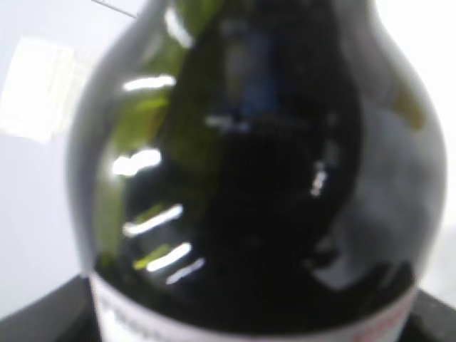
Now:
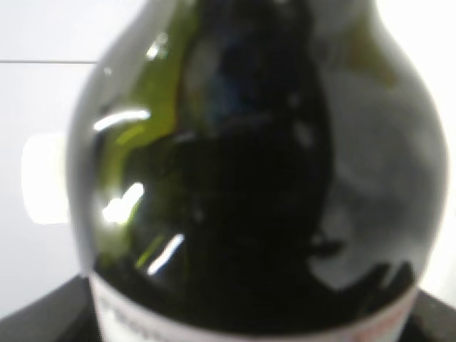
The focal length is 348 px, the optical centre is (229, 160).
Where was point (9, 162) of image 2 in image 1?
out of view
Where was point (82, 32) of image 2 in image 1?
out of view
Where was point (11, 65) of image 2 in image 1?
out of view
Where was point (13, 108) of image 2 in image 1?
out of view
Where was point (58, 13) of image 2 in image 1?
out of view
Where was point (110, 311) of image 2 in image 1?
on the gripper
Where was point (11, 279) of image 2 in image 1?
out of view
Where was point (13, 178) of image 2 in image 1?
out of view
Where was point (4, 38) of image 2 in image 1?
out of view
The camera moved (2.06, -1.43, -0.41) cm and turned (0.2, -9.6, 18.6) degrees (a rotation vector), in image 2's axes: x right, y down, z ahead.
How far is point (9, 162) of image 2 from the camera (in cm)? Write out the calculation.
In image 1: out of view, so can't triangulate
Depth ≈ 33.2 cm
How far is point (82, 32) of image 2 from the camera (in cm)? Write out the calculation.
In image 1: out of view, so can't triangulate
Depth ≈ 37.6 cm
